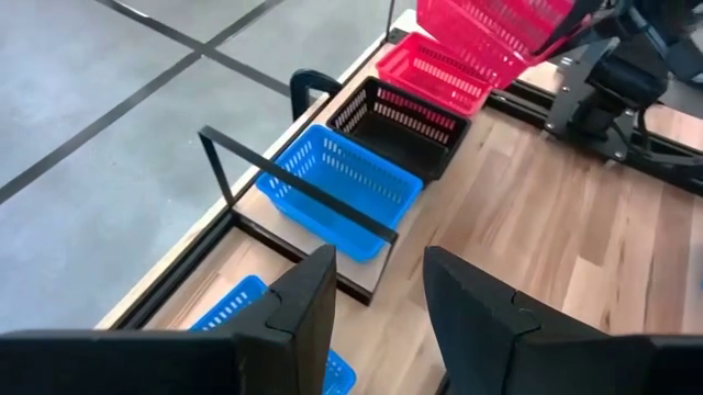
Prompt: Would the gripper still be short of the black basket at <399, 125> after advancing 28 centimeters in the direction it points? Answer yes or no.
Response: Yes.

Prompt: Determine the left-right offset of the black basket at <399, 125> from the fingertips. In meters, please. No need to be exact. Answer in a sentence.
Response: Taken left-right from the claw, the black basket at <399, 125> is located 0.05 meters to the right.

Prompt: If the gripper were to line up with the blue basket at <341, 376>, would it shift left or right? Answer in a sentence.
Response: In the photo, the blue basket at <341, 376> is found to the left of the gripper.

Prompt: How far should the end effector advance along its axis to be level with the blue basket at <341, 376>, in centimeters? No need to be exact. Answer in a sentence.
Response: Along the gripper's pointing direction, the blue basket at <341, 376> lies ahead of the fingertips by 19 centimeters.

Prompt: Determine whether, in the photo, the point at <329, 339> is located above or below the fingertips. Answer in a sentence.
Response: In the photo, the point at <329, 339> is below the fingertips.

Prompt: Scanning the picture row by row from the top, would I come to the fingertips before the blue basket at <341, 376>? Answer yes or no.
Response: Yes.

